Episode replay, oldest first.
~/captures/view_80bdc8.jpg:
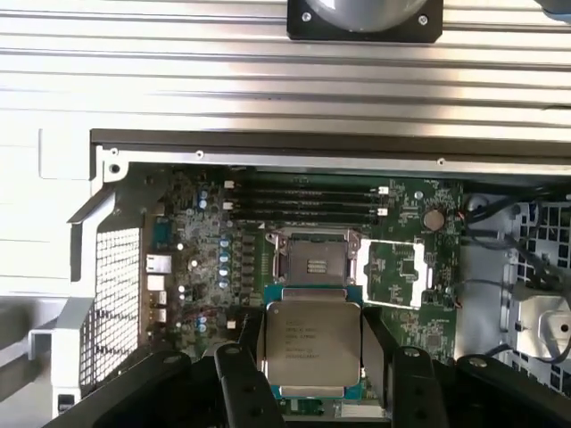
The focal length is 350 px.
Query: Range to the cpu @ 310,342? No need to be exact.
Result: About 6 inches.
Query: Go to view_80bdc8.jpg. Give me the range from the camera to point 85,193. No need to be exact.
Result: About 8 inches.
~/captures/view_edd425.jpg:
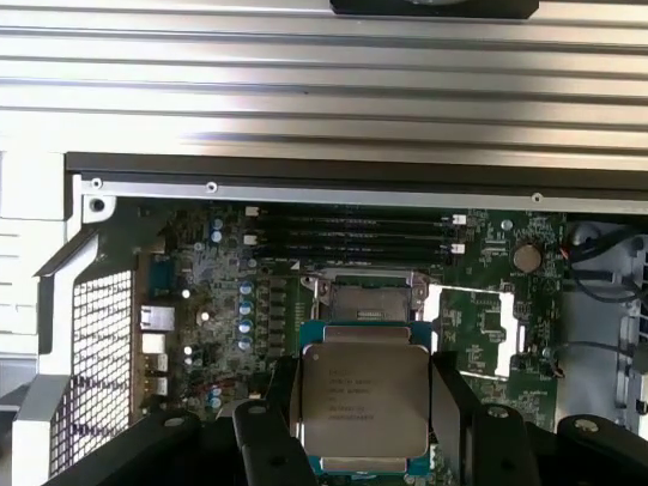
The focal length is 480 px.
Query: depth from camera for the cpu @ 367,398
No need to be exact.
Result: About 6 inches.
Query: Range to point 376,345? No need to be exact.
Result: About 6 inches.
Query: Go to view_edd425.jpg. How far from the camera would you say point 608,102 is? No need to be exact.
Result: About 14 inches.
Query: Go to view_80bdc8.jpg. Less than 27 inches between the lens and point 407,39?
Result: Yes.
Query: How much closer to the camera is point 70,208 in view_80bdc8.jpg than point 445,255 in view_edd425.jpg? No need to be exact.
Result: 5 inches.
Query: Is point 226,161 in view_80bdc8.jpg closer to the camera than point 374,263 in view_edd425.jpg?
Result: Yes.
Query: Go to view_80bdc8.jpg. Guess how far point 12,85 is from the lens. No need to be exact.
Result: About 15 inches.
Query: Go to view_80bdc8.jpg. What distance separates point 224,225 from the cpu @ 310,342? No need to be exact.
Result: About 8 inches.
